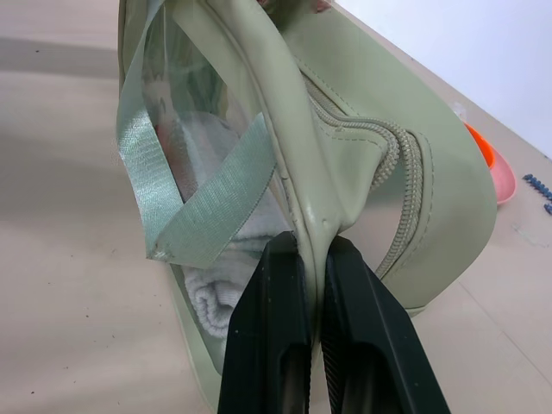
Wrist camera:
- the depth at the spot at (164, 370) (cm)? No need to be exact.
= 17
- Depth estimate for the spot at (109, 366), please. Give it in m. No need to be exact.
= 0.16
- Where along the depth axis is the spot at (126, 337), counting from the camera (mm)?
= 177
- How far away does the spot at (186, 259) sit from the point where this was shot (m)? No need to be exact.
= 0.13
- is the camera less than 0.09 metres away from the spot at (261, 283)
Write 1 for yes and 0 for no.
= 1
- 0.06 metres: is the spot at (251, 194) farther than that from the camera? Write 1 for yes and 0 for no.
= 1
